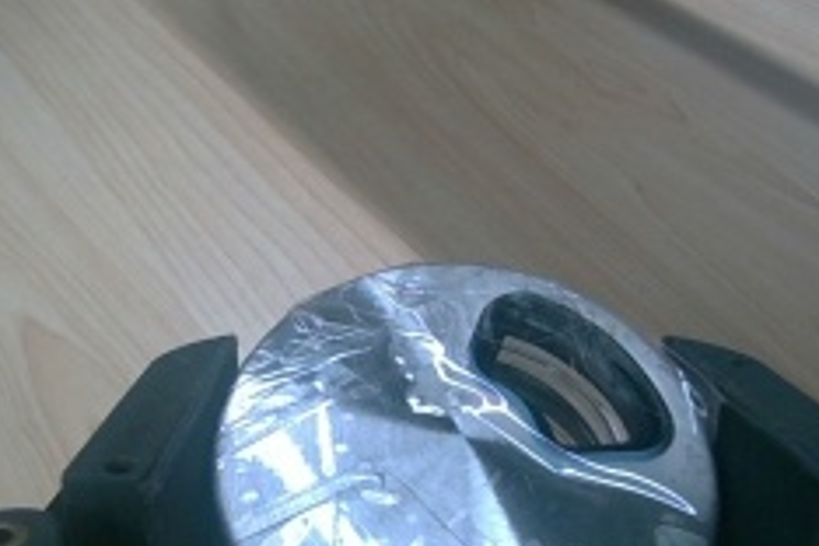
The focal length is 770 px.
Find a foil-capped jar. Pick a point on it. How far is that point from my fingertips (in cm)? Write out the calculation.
Where the fingertips would meet: at (441, 386), depth: about 11.2 cm
Foil-capped jar: at (467, 481), depth: about 8.1 cm
Forward = object depth - fingertip depth = 8.1 - 11.2 = -3.1 cm
Right of the fingertips: about 0.0 cm
Down from the fingertips: about 0.8 cm
Straight-line distance = sqrt(forward^2 + right^2 + down^2) = sqrt((-3.1)^2 + 0.0^2 + 0.8^2) = 3.2 cm
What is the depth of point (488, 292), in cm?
10.2
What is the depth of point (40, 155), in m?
0.421
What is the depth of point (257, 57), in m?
0.477
